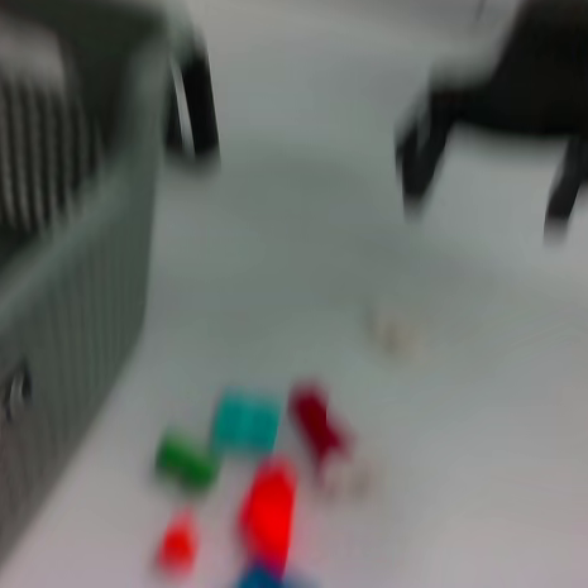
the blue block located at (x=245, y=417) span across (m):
0.032
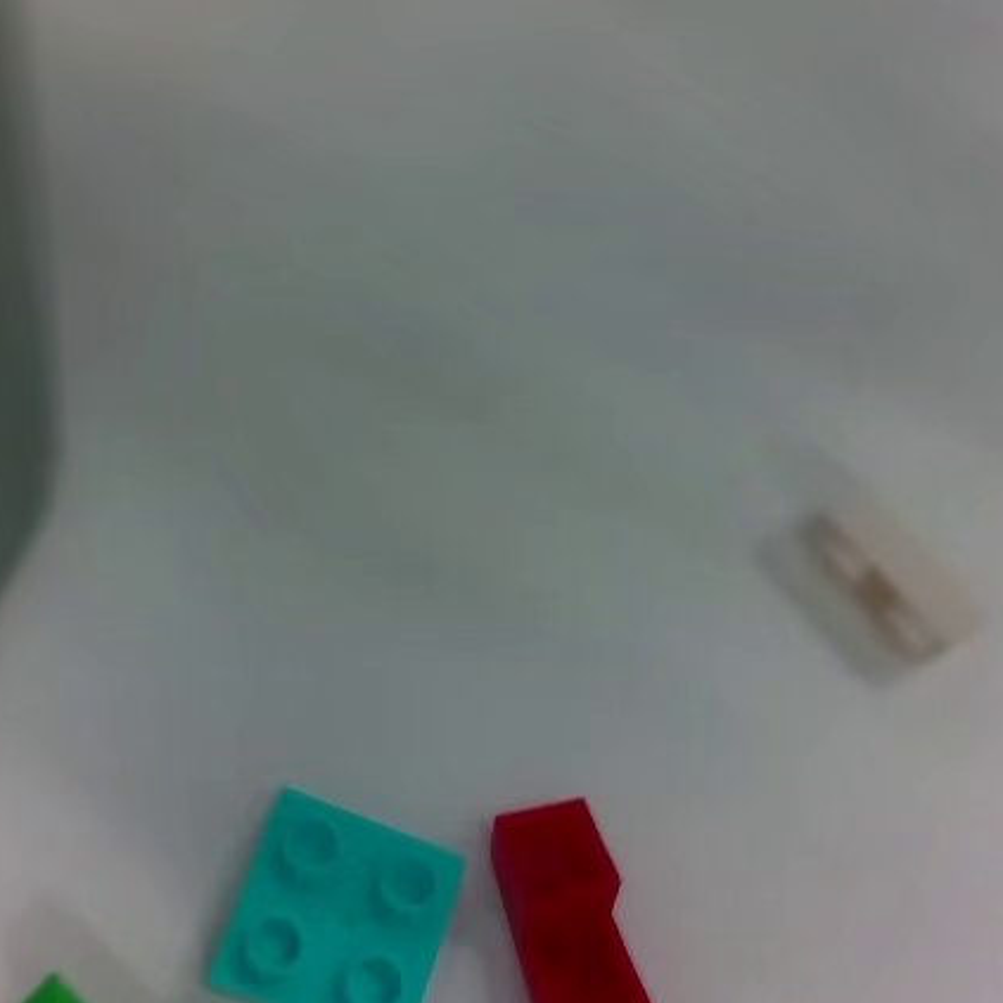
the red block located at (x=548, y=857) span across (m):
0.018
